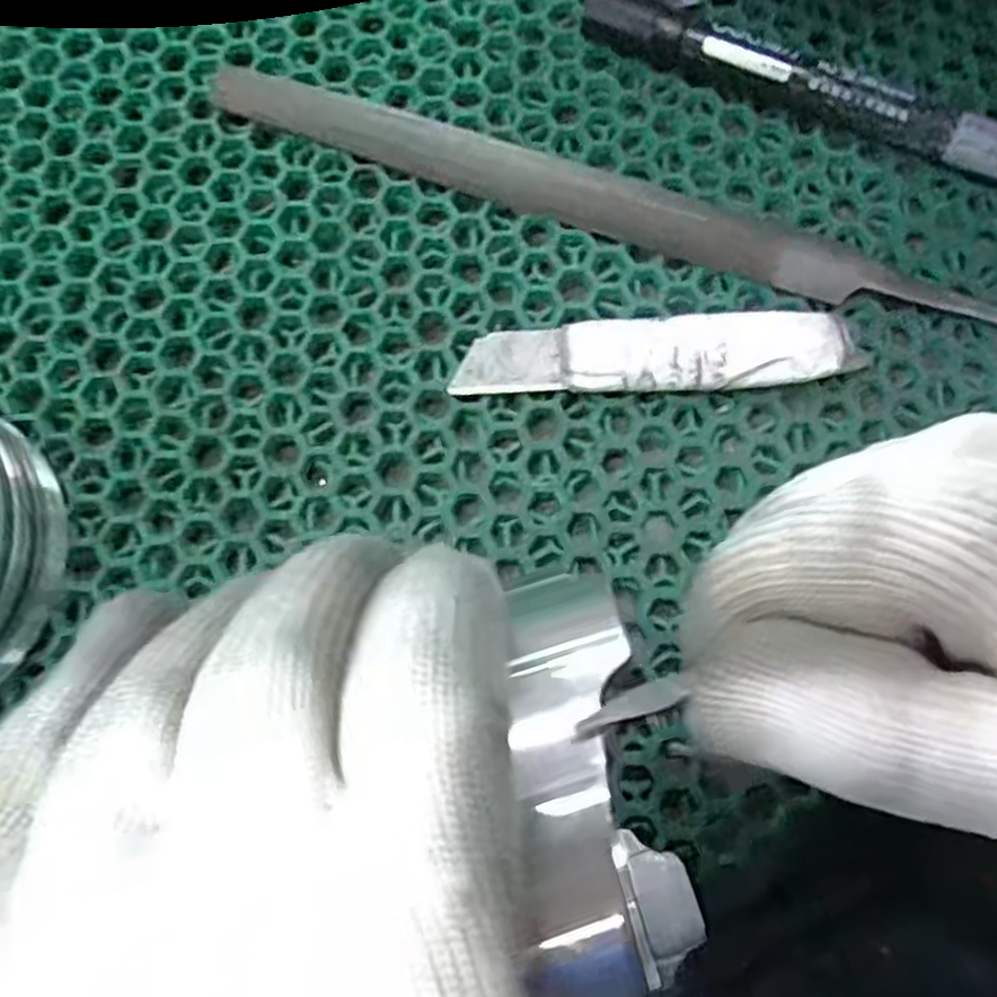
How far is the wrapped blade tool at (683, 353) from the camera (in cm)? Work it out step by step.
Edge pixels: (450, 380), (867, 356)
Physical size parallel to the image plane ≈ 11.7 cm
Size in pixels = sqrt((867 - 450)^2 + (380 - 356)^2) = 418 px
Focal length ≈ 830 px
Depth = focal length * physical size / size in pixels = 830 * 11.7 / 418 = 23.2 cm
